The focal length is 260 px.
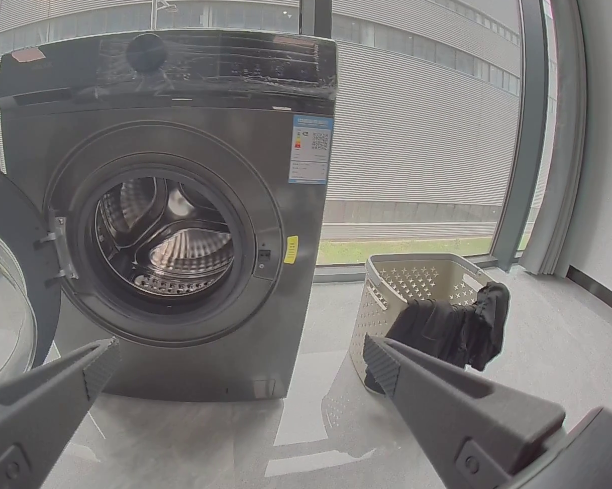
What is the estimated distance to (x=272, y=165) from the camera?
1.313 ft

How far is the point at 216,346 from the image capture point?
533 mm

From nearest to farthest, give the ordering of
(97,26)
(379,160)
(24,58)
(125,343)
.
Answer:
(24,58), (125,343), (97,26), (379,160)

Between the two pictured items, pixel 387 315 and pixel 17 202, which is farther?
pixel 387 315

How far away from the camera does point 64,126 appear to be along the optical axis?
26.5cm

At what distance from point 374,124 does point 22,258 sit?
4.165 feet

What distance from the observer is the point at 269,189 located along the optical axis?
41.7cm

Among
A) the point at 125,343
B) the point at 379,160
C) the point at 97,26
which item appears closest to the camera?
the point at 125,343

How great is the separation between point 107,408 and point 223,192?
666mm

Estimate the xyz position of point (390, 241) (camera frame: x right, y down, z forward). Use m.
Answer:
(0.453, -0.009, 1.418)

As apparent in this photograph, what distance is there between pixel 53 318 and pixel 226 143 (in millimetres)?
454

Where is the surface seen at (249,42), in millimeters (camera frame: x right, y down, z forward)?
(-68, -298, 310)

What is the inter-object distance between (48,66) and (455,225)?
1.86 meters

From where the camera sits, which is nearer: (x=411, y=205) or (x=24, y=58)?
(x=24, y=58)

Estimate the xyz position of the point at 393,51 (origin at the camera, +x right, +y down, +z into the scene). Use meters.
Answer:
(0.436, -0.817, 0.974)

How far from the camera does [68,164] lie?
294 mm

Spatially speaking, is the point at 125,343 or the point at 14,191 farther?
the point at 125,343

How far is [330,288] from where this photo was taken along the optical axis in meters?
1.27

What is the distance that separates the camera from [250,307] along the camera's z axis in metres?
0.51

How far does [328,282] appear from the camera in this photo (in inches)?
51.53

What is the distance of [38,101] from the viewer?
9.01 inches

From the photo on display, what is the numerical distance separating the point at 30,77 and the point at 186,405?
32.43 inches

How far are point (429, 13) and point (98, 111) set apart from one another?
1.44m
